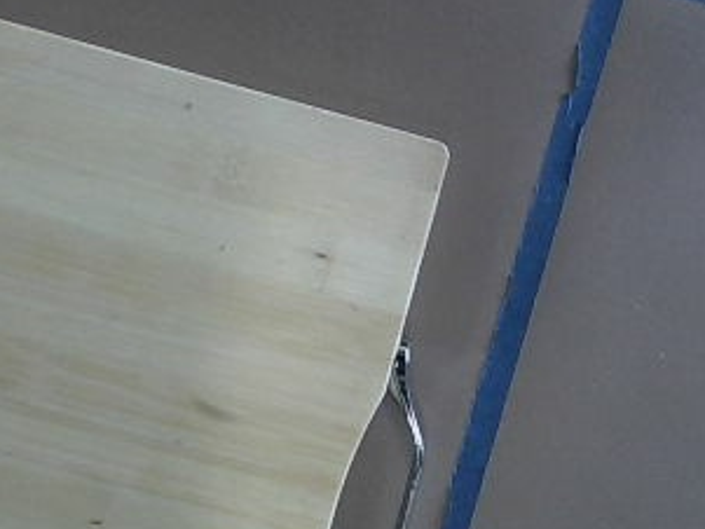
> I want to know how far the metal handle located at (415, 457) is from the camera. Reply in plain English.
It's roughly 14.0 inches from the lens.
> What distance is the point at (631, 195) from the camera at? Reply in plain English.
Roughly 13.8 inches.
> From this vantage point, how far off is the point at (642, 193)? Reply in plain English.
Around 13.8 inches.
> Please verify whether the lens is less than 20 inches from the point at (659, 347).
yes
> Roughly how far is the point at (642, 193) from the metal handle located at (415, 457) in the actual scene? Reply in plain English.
Estimated: 4.5 inches.
